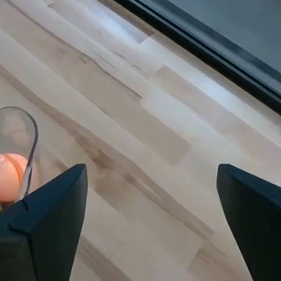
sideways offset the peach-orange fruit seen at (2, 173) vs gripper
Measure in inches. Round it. Left: 6 inches
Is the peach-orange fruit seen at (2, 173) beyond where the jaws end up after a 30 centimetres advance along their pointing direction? No
